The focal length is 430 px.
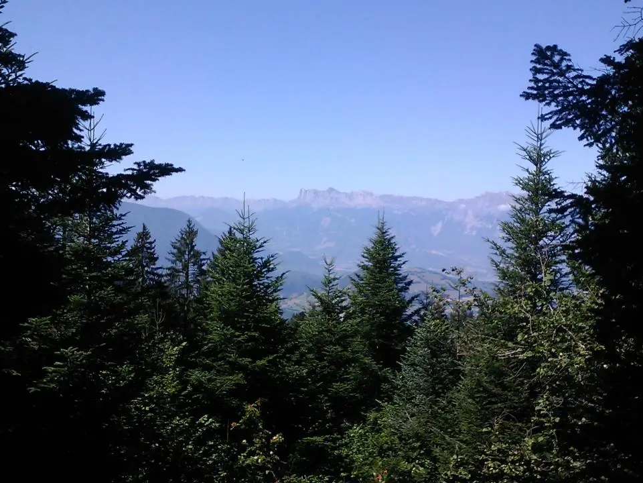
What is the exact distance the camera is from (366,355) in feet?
86.1

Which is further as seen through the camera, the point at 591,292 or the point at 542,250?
the point at 542,250

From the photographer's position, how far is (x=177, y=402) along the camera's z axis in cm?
1587

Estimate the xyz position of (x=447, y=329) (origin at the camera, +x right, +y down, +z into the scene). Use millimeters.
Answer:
(5559, 3870, 18858)

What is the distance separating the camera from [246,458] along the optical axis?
1309 centimetres

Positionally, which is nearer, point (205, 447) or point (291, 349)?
point (205, 447)

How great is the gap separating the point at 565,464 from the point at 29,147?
415 inches

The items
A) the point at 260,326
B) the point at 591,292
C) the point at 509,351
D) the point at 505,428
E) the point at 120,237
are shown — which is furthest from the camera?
the point at 260,326

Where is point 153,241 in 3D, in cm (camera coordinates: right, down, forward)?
(-1874, 3, 4874)

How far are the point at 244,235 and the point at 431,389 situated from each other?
11.2 meters

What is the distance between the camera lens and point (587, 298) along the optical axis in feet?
31.1

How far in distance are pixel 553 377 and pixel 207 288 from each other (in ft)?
59.3

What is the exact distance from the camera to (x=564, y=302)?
980 cm

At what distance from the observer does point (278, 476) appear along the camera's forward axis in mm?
13599

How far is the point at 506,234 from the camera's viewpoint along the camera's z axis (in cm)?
1587

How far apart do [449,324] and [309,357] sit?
857 cm

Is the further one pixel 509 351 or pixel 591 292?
pixel 509 351

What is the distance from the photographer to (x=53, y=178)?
6.30 m

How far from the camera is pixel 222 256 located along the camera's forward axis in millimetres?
23226

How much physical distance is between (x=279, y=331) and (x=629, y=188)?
669 inches

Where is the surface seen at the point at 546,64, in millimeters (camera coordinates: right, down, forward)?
(3383, -2649, 6398)

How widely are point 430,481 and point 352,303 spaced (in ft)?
52.3

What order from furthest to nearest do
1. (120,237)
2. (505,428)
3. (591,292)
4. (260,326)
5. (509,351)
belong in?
(260,326)
(120,237)
(505,428)
(509,351)
(591,292)
